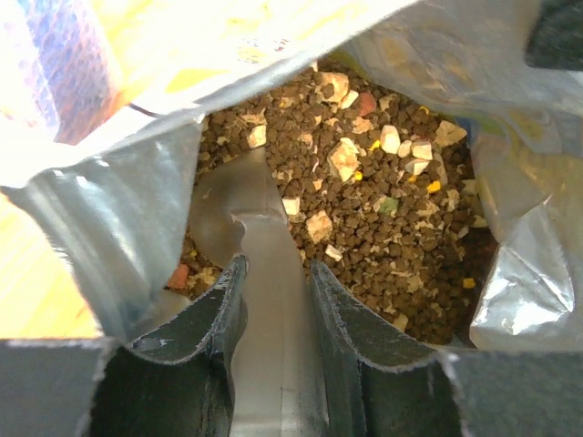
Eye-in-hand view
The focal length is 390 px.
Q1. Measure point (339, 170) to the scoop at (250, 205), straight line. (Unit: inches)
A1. 3.2 in

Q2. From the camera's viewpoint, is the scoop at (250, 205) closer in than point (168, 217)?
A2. No

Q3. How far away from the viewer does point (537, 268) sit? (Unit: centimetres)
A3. 18.0 cm

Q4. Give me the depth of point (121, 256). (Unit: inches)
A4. 3.7 in

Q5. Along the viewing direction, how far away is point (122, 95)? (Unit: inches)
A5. 13.3 in

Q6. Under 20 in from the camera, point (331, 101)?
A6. Yes

